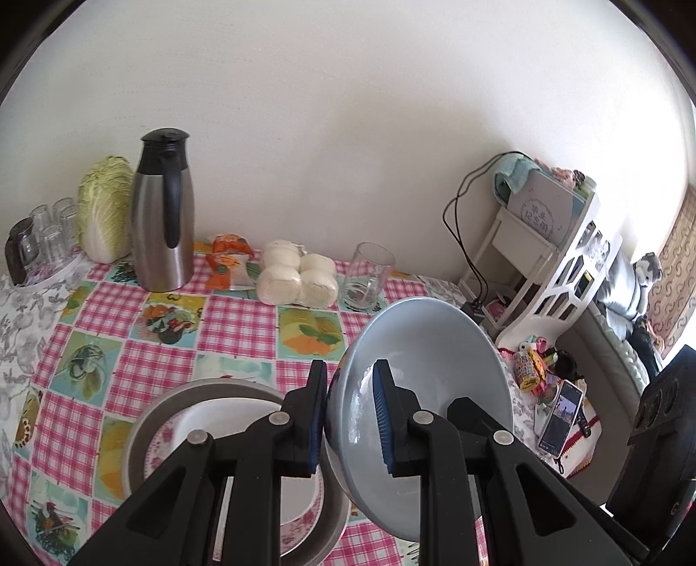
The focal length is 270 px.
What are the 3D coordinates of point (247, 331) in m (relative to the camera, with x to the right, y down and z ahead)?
(-0.157, 0.050, 0.399)

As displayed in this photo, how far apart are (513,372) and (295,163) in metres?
0.69

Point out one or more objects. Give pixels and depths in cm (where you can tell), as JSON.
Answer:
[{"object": "steel thermos jug", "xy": [163, 218]}, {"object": "table", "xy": [244, 325], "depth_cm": 40.5}, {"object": "glass mug", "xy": [368, 279]}, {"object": "napa cabbage", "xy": [107, 213]}, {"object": "white dish", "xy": [226, 412], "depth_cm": 19.2}, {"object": "floral-rimmed plate", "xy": [159, 440], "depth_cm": 19.1}]

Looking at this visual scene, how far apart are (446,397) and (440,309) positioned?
5.4 cm

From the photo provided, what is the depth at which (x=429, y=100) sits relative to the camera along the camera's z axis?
1.463 ft

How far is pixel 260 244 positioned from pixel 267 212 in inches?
3.38

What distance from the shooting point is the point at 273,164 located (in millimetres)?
489

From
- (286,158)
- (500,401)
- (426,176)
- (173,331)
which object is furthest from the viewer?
(426,176)

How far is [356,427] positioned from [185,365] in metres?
0.31

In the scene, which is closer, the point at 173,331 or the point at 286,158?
the point at 173,331

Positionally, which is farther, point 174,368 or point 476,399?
point 174,368

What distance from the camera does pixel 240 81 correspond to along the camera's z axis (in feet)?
1.16

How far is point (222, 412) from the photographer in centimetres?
19.1

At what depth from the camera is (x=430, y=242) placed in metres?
0.70

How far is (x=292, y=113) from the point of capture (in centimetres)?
42.7

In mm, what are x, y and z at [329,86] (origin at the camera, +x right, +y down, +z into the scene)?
(-33, -417, 401)

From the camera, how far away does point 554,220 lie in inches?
18.72

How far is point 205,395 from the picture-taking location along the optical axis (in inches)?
9.92
